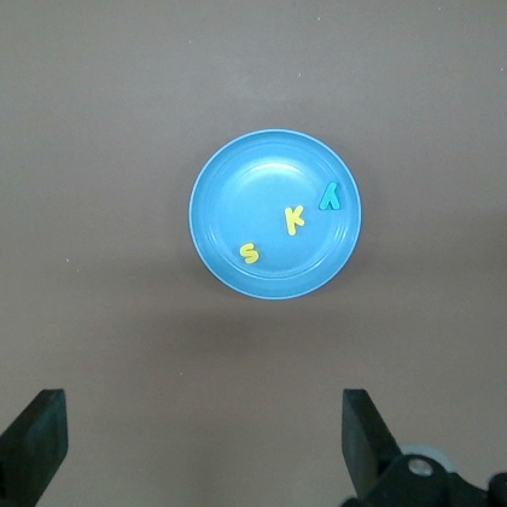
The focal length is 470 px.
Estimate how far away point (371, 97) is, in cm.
54.2
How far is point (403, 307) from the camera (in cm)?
57.1
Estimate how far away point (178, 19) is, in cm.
53.9
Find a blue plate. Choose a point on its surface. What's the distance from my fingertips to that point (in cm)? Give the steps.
Where the fingertips would meet: at (206, 399), depth ≈ 16.4 cm
Blue plate: at (275, 198), depth ≈ 55.4 cm
Ahead = object depth - fingertip depth = 55.4 - 16.4 = 39.0 cm
Right of the fingertips ≈ 5.8 cm
Down from the fingertips ≈ -9.1 cm
Total distance = √(ahead² + right² + down²) = √(39.0² + 5.8² + (-9.1)²) = 40.5 cm
